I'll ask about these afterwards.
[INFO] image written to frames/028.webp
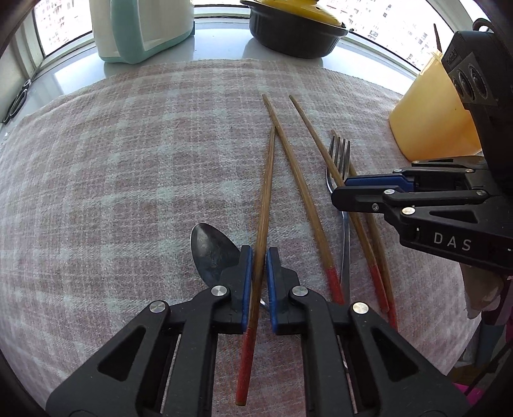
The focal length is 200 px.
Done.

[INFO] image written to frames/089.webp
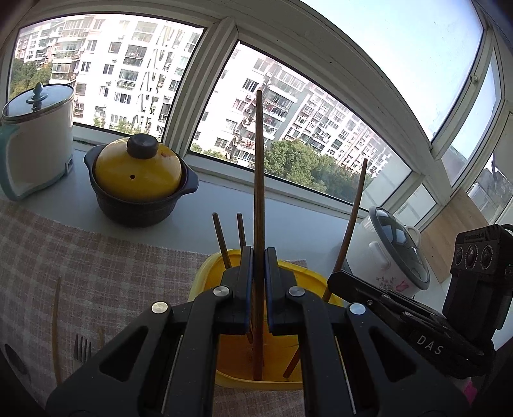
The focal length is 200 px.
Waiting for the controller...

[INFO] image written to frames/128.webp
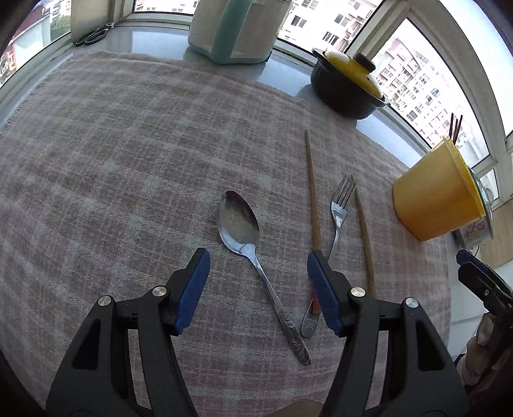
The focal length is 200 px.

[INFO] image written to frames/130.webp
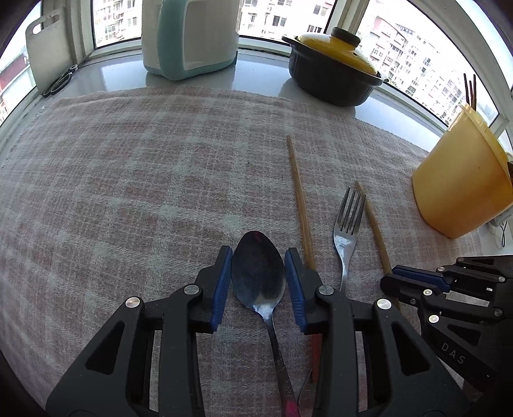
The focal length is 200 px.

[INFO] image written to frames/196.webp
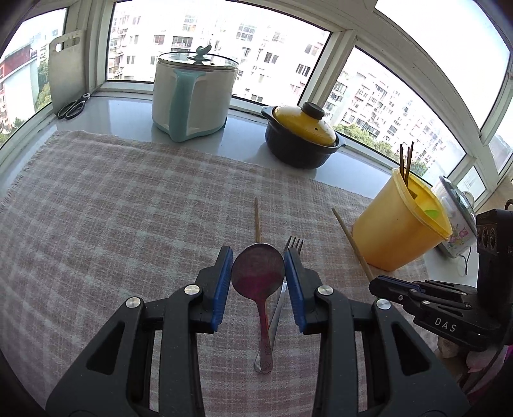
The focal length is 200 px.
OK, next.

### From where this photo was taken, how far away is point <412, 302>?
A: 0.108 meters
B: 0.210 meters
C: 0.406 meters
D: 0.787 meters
A: 0.108 meters

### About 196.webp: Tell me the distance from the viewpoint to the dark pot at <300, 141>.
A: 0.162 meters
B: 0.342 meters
B: 0.342 meters

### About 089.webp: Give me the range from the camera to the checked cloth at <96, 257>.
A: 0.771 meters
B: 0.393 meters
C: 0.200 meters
C: 0.200 meters

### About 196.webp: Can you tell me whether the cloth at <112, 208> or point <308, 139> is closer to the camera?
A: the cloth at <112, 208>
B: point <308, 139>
A: the cloth at <112, 208>

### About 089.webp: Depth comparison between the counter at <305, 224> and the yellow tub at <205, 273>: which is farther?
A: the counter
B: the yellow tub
A: the counter

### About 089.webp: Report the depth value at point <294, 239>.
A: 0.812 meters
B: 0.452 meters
B: 0.452 meters

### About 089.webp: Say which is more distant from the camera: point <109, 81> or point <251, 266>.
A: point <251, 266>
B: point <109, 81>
B: point <109, 81>

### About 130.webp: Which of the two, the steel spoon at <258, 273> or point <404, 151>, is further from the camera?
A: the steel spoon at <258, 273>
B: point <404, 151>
B: point <404, 151>

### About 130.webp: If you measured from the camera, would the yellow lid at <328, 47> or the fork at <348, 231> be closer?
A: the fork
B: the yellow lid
A: the fork

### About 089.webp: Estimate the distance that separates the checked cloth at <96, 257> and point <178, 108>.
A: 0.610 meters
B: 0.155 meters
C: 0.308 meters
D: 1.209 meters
C: 0.308 meters

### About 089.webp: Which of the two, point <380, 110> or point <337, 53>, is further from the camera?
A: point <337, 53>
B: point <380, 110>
B: point <380, 110>

